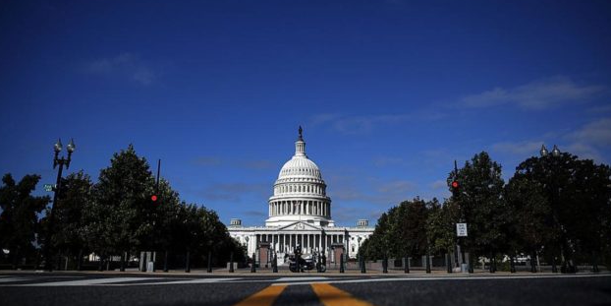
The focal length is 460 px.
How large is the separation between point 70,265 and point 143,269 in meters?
11.7

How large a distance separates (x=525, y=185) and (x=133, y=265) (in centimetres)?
4391

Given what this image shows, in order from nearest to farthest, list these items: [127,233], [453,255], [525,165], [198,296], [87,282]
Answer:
[198,296] < [87,282] < [127,233] < [453,255] < [525,165]

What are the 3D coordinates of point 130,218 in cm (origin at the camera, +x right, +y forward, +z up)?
(-1599, 4144, -600)

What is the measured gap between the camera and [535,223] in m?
38.6

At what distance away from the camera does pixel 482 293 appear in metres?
5.65

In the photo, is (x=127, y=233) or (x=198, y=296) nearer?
(x=198, y=296)

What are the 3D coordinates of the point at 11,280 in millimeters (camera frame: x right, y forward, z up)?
(-7900, 12194, -3429)

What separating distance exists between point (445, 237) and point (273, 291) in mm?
42661

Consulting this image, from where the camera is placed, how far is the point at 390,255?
231ft

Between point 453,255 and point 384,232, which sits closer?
point 453,255

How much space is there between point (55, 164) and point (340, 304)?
31.9 meters

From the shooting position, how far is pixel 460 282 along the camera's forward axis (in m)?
9.16

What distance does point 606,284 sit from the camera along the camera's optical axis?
7.53 metres

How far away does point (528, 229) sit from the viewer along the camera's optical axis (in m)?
37.8

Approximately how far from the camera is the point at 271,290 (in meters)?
7.64

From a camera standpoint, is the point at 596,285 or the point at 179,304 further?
the point at 596,285

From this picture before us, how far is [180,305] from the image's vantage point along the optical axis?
5336mm

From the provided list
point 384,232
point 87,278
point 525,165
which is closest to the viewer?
point 87,278

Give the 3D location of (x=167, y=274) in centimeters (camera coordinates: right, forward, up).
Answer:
(-777, 2563, -680)

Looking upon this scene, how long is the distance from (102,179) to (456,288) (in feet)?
140

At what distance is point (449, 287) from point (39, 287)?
7649mm

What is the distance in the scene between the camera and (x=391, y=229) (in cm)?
7081
